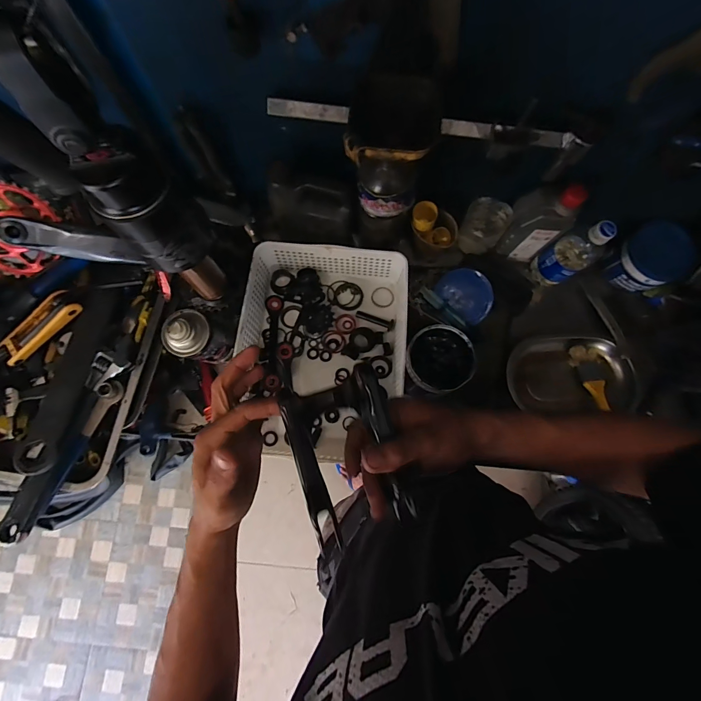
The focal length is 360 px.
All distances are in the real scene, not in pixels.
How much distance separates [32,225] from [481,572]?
673 millimetres

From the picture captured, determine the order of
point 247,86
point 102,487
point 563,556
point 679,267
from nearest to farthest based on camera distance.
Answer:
point 563,556, point 247,86, point 679,267, point 102,487

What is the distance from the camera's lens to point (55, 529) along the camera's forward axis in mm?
1324

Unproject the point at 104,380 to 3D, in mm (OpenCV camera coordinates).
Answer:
(-351, 42, 514)

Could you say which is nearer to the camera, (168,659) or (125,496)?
(168,659)

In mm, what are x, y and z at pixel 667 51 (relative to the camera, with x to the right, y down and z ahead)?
(314, -297, 357)

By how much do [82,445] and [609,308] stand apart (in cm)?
86.9

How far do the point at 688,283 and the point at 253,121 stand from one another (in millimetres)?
721

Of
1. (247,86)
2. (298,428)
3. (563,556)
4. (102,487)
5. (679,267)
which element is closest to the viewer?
(563,556)

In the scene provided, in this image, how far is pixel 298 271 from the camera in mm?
631

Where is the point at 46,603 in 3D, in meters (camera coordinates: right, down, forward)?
(-1.086, 0.904, 1.289)

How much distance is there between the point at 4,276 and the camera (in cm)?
52.1

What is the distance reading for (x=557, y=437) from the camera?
1.175 feet

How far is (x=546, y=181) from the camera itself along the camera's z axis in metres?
0.512

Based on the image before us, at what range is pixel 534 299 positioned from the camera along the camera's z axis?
66.3 cm

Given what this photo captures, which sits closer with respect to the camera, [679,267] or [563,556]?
[563,556]

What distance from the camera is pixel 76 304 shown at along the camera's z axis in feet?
1.726

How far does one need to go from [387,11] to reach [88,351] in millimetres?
550

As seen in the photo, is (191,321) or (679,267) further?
(679,267)

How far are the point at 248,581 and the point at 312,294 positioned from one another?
1200 mm

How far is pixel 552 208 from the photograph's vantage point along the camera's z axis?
528mm

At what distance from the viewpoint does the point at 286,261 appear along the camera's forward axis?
612mm

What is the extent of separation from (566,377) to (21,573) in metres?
1.896
